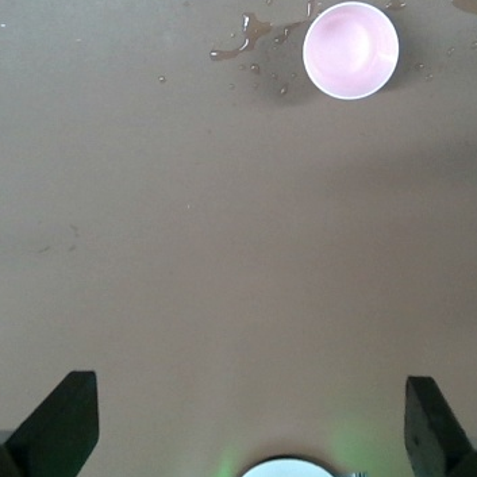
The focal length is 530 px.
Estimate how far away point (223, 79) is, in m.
0.513
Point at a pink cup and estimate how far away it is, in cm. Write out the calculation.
Position in the image: (352, 42)
Opposite edges: (350, 2), (350, 99)
Apparent size = 99 - 2 = 97 px
Actual size ≈ 8.3 cm
Depth = focal length · actual size / apparent size = 530 · 8.3 / 97 = 45.4 cm
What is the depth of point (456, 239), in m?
0.569
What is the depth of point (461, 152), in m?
0.536
